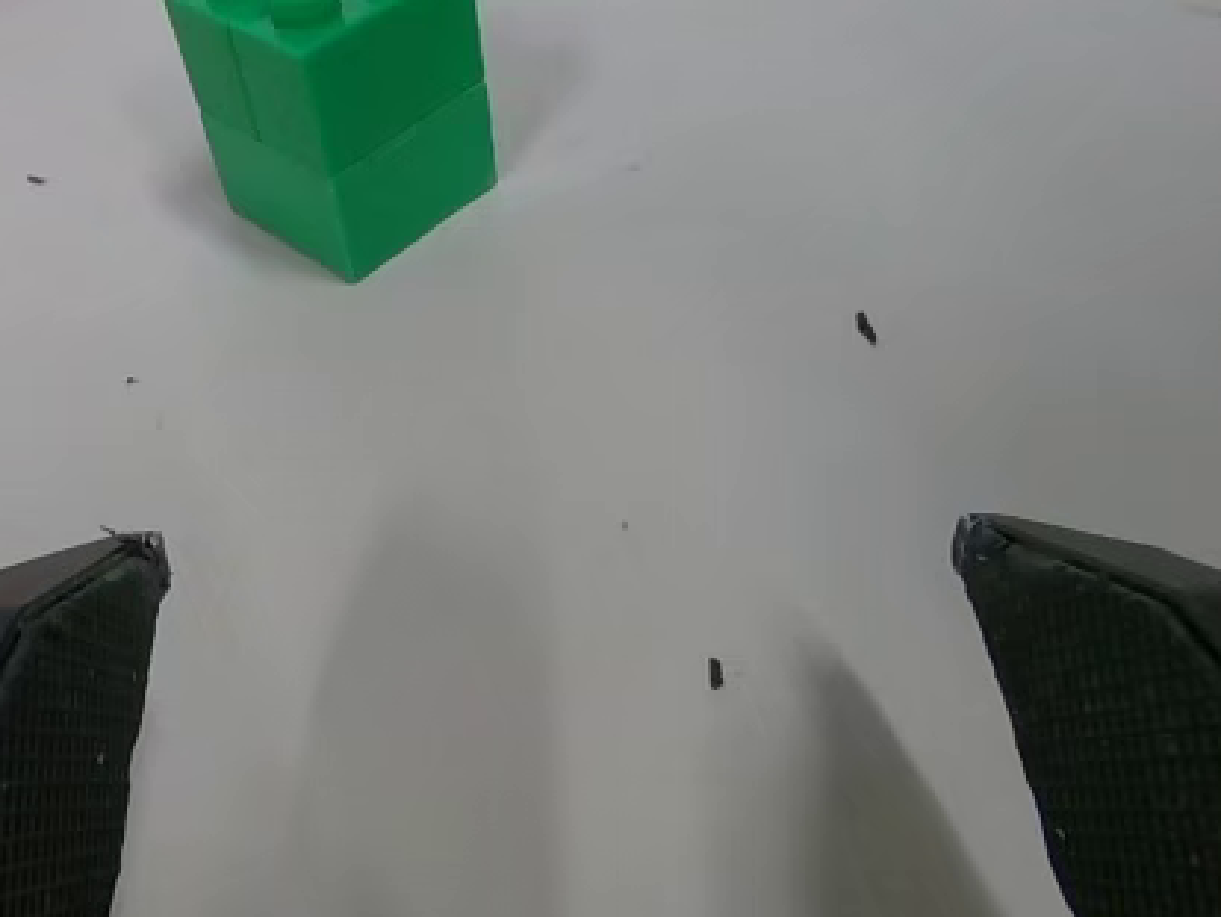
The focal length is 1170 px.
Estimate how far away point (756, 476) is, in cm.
14.0
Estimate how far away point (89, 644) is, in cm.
8.3
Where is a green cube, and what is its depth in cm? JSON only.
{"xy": [331, 72], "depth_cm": 14.9}
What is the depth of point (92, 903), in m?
0.082
